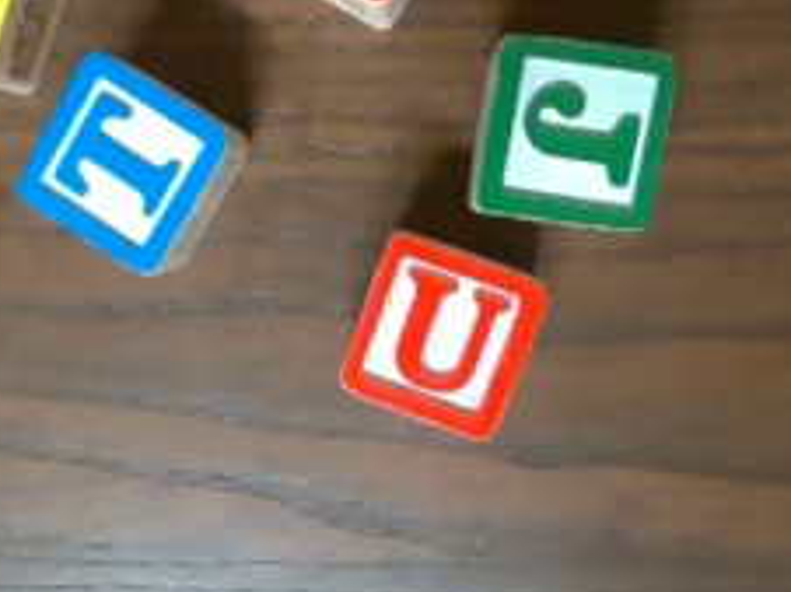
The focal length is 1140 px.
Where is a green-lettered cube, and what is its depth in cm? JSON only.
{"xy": [579, 96], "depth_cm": 19.3}
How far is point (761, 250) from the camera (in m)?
0.224
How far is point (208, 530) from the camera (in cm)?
25.0
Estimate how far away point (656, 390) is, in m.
0.232
